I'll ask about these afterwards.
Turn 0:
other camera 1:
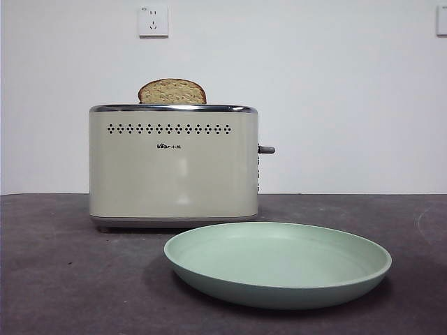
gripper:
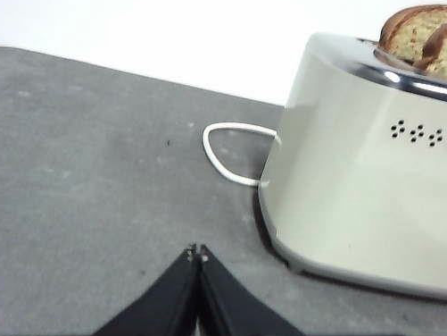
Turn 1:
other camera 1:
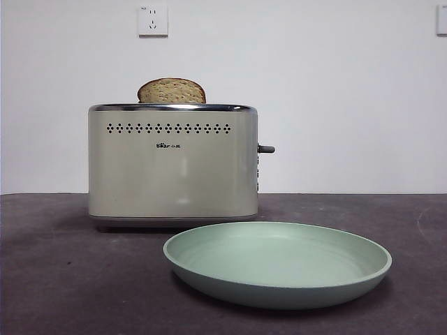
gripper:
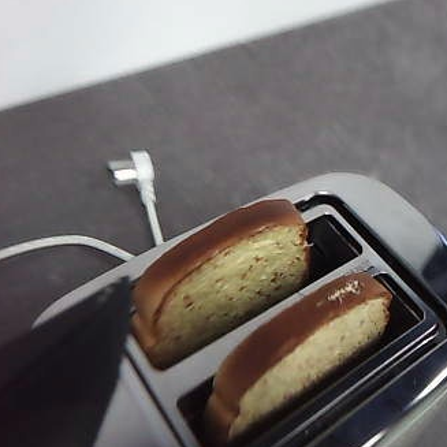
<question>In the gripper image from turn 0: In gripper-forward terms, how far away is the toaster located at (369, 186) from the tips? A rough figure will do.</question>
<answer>Approximately 6 in</answer>
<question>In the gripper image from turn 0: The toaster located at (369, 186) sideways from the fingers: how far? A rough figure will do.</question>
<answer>5 in to the right</answer>
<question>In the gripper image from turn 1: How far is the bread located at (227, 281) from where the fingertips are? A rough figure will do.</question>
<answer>Approximately 8 in</answer>
